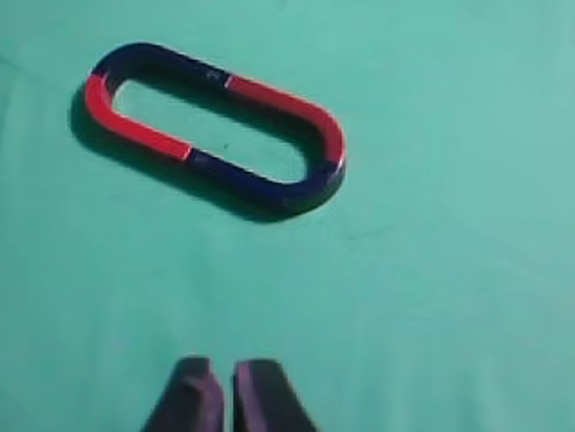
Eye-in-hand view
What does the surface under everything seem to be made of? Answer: It looks like smooth fabric or a thin sheet, with a few faint creases.
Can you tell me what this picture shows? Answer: Two red and dark blue horseshoe-shaped pieces, which look like magnets, sit end to end in a closed loop on a teal-green surface, with the tips of a gripper at the bottom edge.
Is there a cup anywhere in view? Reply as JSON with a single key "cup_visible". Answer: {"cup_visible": false}
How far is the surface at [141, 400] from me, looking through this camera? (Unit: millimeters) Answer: The camera sees the surface at [141, 400] at a depth of 449 mm.
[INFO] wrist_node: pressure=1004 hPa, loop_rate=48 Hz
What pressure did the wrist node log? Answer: 1004 hPa
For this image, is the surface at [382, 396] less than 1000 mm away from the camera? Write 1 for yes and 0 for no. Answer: 1
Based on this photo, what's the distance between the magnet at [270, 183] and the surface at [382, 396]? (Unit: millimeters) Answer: The vector from the magnet at [270, 183] to the surface at [382, 396] has a length of 124 mm.
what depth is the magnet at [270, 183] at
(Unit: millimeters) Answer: From where the picture was taken, the magnet at [270, 183] is about 479 mm away.
